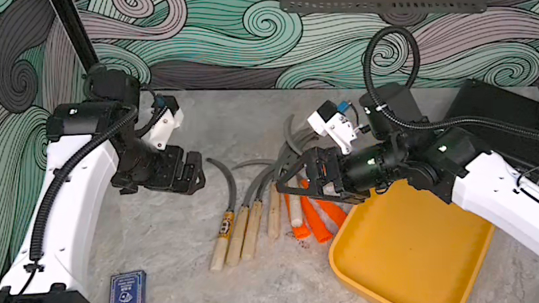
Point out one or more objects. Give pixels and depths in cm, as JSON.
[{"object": "blue playing card box", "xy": [128, 289], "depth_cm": 88.4}]
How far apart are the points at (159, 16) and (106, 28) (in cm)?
14.2
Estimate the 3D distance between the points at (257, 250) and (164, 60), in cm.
54.7
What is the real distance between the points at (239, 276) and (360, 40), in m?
0.613
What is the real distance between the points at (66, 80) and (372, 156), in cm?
80.0
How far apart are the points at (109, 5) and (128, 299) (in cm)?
63.8
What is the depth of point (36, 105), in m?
0.987
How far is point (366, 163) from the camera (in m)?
0.655
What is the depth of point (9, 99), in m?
0.901
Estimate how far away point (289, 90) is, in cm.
127.4
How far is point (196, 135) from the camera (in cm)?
114.7
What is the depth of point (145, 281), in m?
0.914
